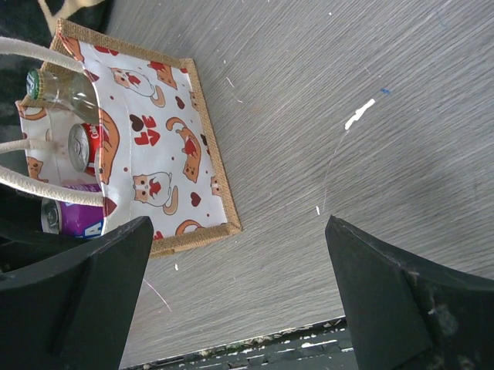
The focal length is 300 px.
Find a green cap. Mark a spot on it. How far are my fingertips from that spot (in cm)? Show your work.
Where the fingertips would meet: at (238, 225), depth ≈ 14.9 cm
Green cap: at (33, 76), depth ≈ 25.9 cm
Ahead = object depth − fingertip depth = 25.9 − 14.9 = 11.0 cm
Right of the fingertips ≈ -17.9 cm
Down from the fingertips ≈ -11.5 cm
Distance = √(ahead² + right² + down²) = √(11.0² + (-17.9)² + (-11.5)²) = 24.0 cm
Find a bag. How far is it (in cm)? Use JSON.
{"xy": [162, 171], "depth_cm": 28.1}
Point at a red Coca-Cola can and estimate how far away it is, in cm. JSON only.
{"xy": [85, 134], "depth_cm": 32.0}
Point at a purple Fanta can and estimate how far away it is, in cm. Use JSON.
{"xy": [69, 219], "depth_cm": 28.7}
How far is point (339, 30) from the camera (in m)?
0.26
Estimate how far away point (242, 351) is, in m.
0.35
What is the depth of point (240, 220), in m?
0.34
